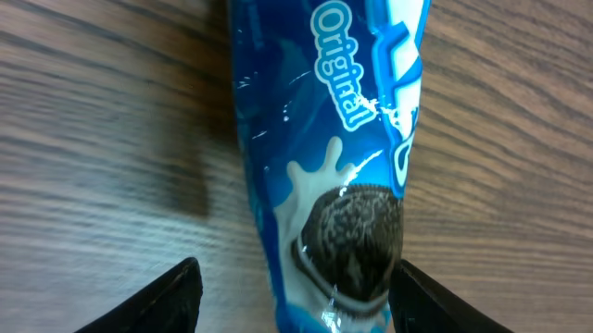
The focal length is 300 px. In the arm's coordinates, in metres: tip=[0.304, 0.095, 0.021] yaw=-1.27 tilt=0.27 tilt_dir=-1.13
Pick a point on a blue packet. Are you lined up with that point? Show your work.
Blue packet: at (328, 64)
Going straight down, the gripper lands at: (293, 275)
Error right in the picture ≈ 0.008 m
Error up in the picture ≈ 0.063 m
Picture right, in the arm's axes = (cos(yaw), sin(yaw)) = (cos(-1.27), sin(-1.27)) = (0.296, -0.955)
Picture up, in the arm's axes = (-sin(yaw), cos(yaw)) = (0.955, 0.296)
Move = error right × picture right + error up × picture up = 0.008 × (0.296, -0.955) + 0.063 × (0.955, 0.296) = (0.063, 0.011) m
New position = tip + move = (0.304, 0.095) + (0.063, 0.011) = (0.367, 0.106) m
Length of the move = √(0.063² + 0.011²) = 0.064 m
Lined up (within 0.02 m)? 0.064 ≥ 0.02, so no
